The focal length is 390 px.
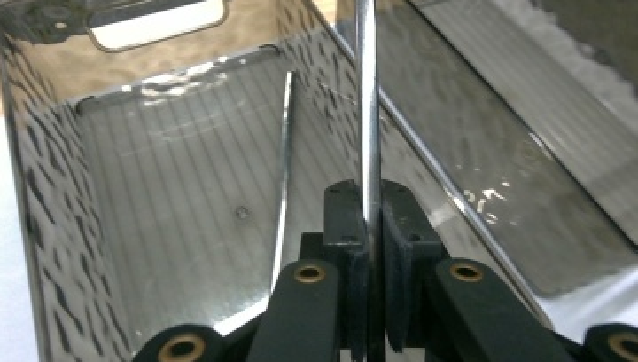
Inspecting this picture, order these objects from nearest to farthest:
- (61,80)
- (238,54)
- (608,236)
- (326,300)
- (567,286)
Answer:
(326,300) < (608,236) < (567,286) < (61,80) < (238,54)

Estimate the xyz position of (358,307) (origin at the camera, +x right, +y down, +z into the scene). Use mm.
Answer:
(8, 26, 78)

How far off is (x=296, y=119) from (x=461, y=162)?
0.11 metres

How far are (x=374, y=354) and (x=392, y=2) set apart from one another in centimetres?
21.0

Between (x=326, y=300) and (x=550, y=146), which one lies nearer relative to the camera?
(x=326, y=300)

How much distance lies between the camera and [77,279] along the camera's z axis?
16.4 centimetres

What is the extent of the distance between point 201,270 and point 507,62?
27.6 cm

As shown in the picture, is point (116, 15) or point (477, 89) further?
point (116, 15)

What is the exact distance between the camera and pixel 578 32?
28.4 cm

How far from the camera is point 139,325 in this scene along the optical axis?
196 millimetres

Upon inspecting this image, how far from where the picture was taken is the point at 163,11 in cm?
24.5

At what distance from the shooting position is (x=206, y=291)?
0.20 meters

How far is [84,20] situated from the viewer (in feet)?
0.75

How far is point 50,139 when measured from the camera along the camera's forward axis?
0.660ft

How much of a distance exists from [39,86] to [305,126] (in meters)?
0.15

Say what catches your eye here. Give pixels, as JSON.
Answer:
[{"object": "thin metal chopstick", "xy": [365, 78]}]

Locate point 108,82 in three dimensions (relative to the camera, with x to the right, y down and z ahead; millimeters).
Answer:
(-144, -67, 268)

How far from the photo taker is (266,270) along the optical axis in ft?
0.70
